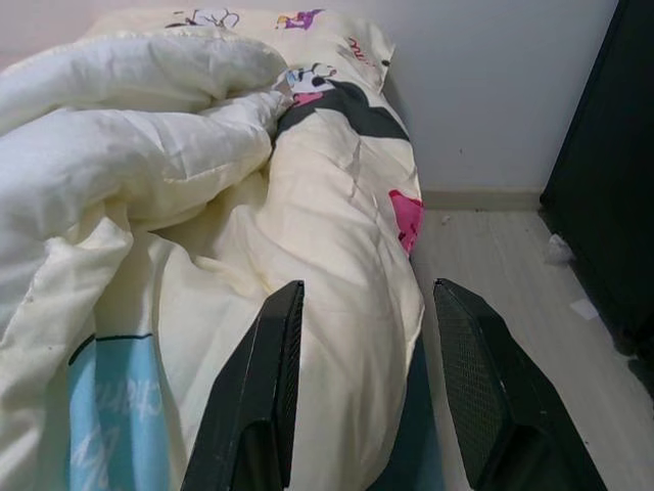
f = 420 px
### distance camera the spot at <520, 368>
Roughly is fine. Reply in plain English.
The spot at <520, 368> lies at roughly 3 inches from the camera.

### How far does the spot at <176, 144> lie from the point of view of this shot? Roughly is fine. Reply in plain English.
The range from the camera to the spot at <176, 144> is 10 inches.

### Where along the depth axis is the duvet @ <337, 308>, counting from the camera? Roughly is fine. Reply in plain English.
The duvet @ <337, 308> lies at roughly 9 inches from the camera.

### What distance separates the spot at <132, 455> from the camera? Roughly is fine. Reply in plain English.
In camera coordinates, the spot at <132, 455> has a depth of 6 inches.

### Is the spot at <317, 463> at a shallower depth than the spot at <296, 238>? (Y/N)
Y

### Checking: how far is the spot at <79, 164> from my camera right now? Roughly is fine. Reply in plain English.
In this image, the depth of the spot at <79, 164> is roughly 7 inches.

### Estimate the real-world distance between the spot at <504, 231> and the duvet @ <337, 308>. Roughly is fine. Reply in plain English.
Taking depth into account, the spot at <504, 231> and the duvet @ <337, 308> are 36 inches apart.

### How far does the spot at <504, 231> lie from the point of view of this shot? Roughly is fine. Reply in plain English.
The camera is separated from the spot at <504, 231> by 40 inches.

